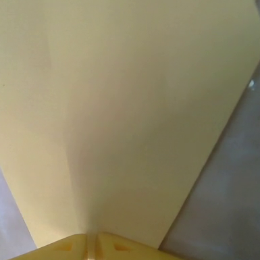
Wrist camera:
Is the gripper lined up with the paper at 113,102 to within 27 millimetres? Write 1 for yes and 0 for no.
0
